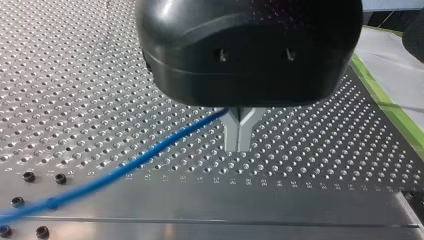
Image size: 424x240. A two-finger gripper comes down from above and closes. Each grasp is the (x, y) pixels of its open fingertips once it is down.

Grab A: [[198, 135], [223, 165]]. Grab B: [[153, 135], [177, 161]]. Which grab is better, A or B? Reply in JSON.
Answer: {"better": "B", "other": "finger_hits_object"}

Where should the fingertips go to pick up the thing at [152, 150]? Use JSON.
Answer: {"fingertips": [[151, 142], [167, 161]]}

